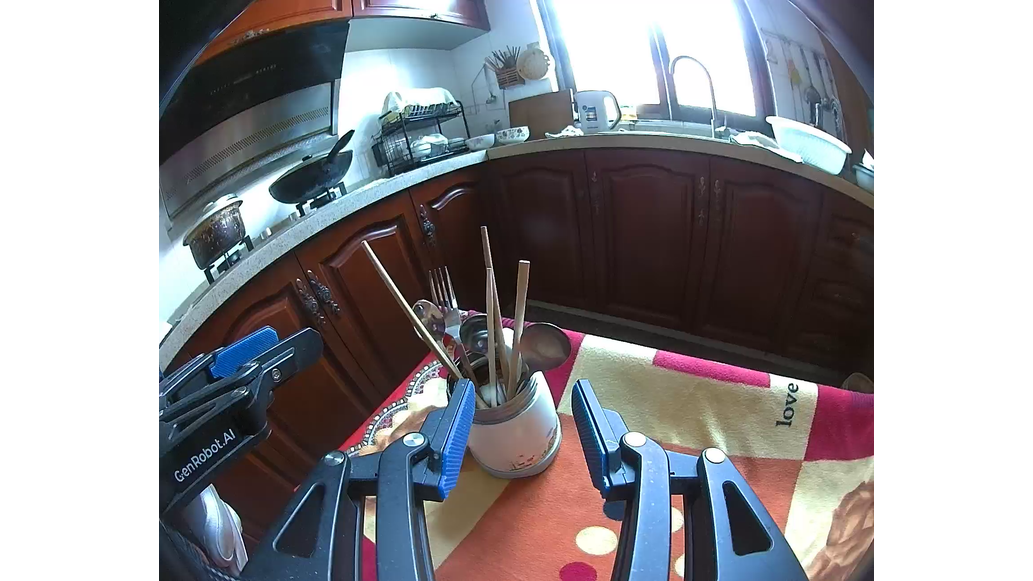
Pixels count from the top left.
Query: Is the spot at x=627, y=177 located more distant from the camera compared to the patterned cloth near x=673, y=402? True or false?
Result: True
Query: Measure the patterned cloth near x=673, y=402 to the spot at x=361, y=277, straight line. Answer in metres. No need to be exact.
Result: 0.78 meters
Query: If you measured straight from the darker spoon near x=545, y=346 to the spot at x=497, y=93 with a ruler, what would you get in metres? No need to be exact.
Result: 1.71 meters
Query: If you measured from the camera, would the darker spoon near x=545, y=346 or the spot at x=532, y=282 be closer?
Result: The darker spoon near x=545, y=346
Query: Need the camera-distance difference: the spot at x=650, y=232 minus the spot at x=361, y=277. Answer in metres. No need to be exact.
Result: 0.14 meters
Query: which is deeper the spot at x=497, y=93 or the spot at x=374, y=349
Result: The spot at x=497, y=93
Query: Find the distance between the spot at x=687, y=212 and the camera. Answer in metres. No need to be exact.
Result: 0.71 meters
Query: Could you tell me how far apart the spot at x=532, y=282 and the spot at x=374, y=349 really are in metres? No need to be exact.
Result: 0.76 meters
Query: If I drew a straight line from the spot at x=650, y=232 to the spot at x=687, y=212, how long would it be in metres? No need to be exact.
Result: 0.15 meters
